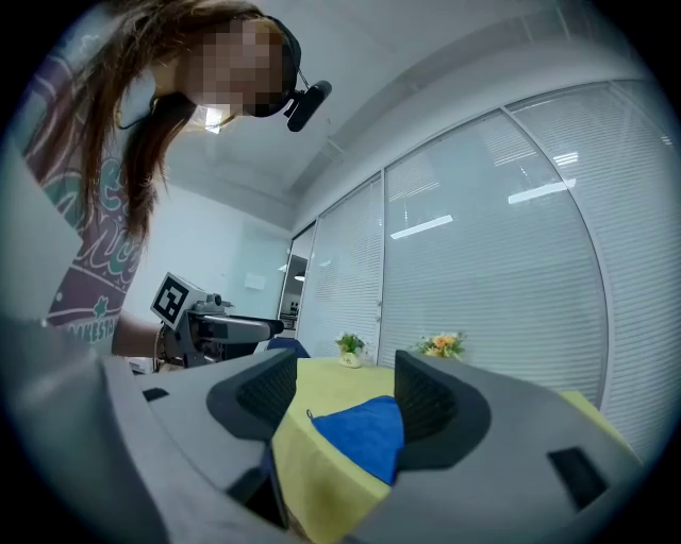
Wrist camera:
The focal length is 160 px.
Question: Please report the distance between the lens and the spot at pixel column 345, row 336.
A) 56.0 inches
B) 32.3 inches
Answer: B

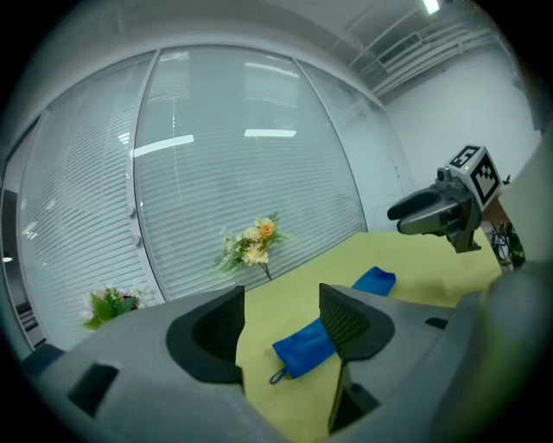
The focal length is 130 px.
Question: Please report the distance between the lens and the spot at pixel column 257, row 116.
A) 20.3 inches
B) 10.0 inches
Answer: A

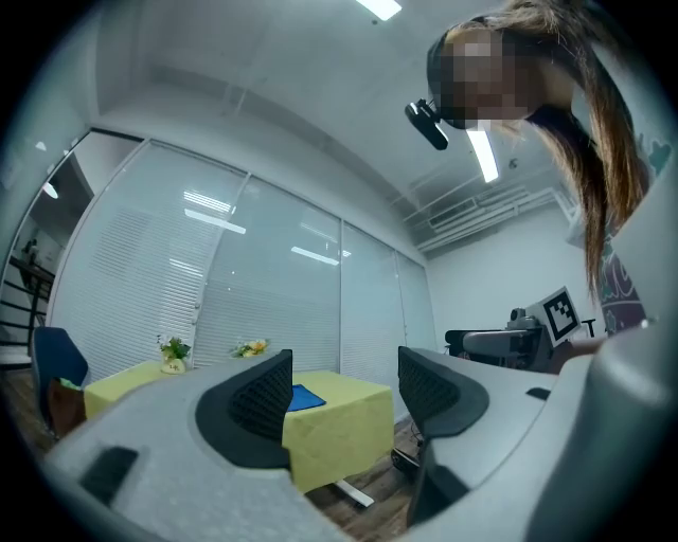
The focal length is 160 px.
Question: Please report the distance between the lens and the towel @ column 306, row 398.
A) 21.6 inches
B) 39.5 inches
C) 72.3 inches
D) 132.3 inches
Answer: A

